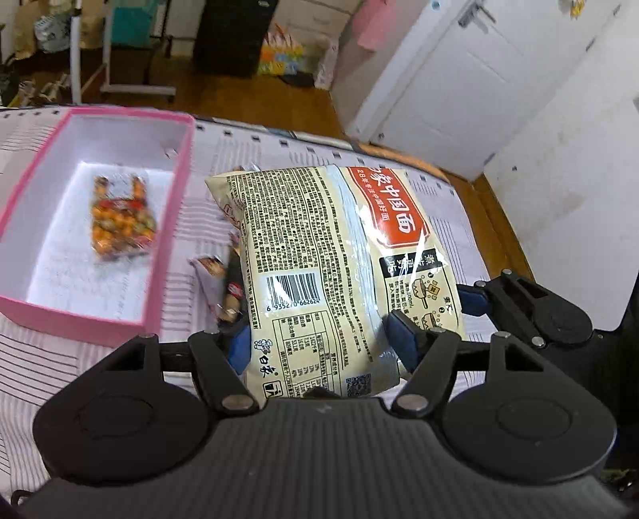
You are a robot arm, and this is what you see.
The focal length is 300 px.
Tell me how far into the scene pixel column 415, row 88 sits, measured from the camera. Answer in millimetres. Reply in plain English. Pixel column 415, row 88 has a depth from the camera of 1227 mm.
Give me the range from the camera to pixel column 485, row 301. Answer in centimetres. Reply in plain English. The distance from the camera to pixel column 485, row 301 is 15.7 cm.
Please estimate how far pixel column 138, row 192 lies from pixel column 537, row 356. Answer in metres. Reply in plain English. In the real scene, pixel column 138, row 192 and pixel column 537, row 356 are separated by 0.440 m, point to point.
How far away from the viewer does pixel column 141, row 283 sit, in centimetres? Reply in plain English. The camera sees pixel column 141, row 283 at a depth of 30.8 cm.
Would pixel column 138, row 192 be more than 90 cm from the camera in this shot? Nope.
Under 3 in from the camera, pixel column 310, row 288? Nope.
